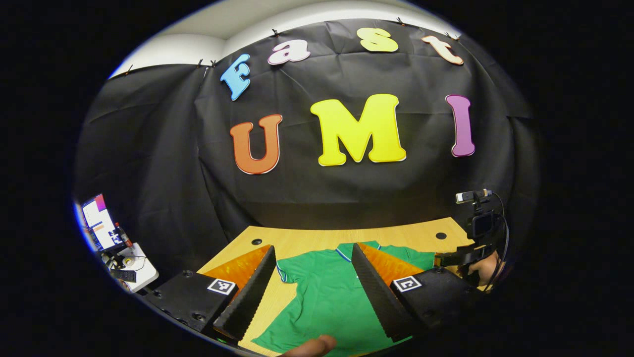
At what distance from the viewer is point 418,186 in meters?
0.536

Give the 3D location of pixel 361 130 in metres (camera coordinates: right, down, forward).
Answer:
(0.172, -0.220, 0.538)

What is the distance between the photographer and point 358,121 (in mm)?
535

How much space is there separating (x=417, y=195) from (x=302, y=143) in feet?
1.738

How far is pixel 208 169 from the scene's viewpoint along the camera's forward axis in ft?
2.430

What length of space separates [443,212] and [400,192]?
27.8 cm

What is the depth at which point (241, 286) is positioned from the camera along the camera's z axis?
0.070m

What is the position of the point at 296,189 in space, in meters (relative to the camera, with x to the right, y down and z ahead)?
(-0.078, 0.028, 0.657)

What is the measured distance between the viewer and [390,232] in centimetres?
59.4

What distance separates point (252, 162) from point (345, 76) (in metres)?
0.592

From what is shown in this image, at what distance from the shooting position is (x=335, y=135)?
22.31 inches

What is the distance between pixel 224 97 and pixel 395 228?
46.42 inches

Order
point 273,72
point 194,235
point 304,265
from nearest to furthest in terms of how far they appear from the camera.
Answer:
point 304,265
point 273,72
point 194,235

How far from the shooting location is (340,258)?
19.41 inches

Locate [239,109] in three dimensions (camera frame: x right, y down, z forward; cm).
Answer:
(-38.2, -42.3, 66.1)

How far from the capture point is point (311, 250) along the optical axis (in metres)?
0.568

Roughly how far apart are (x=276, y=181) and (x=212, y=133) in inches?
19.37

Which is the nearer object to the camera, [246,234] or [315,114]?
[315,114]

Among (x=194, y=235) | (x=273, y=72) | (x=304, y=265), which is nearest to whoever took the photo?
(x=304, y=265)

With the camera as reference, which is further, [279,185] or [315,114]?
[279,185]

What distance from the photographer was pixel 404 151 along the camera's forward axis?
0.517m

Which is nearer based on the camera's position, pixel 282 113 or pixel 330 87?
pixel 330 87

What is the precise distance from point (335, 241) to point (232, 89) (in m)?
1.005
